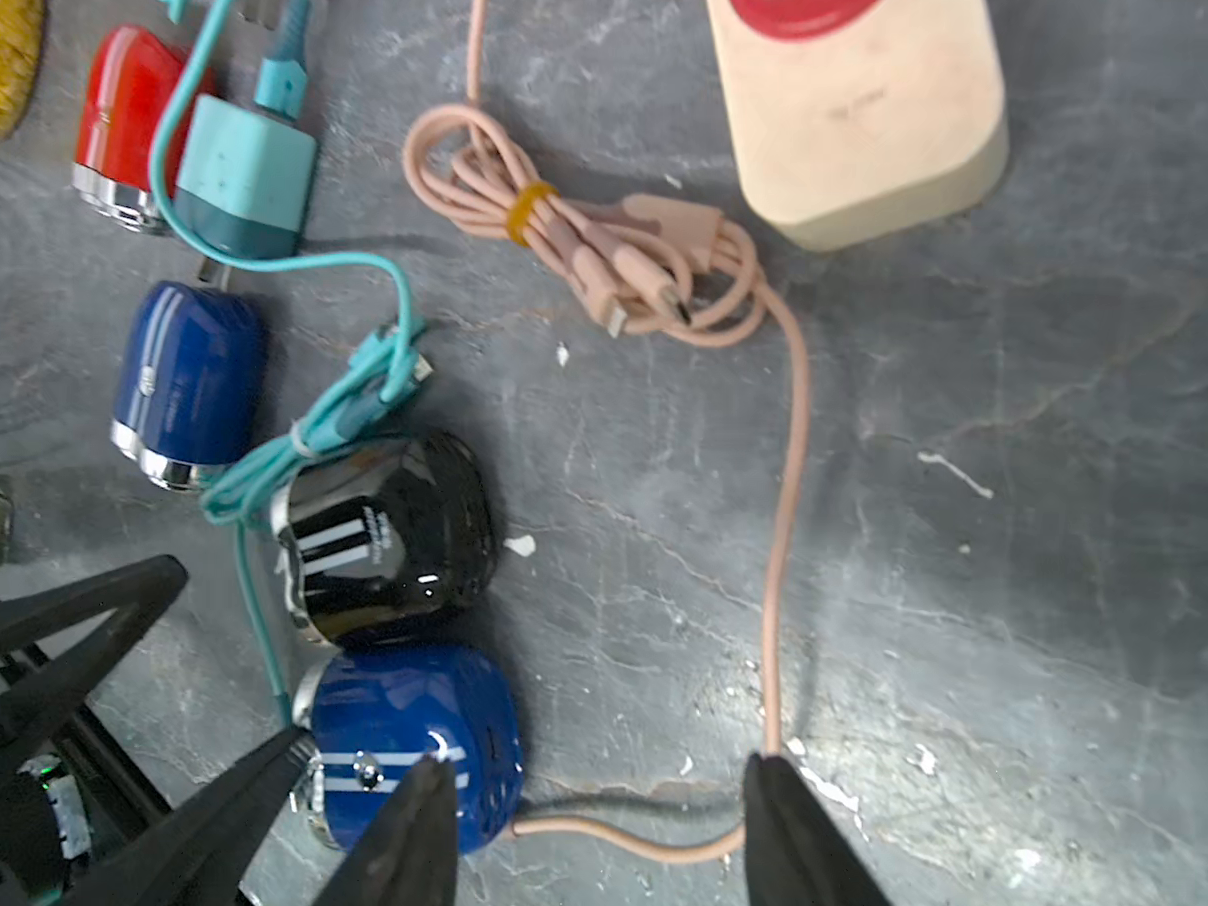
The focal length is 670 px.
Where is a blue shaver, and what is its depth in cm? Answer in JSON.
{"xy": [195, 349], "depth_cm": 24.1}
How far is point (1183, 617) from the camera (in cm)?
12.2
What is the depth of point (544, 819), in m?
0.20
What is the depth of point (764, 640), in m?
0.16
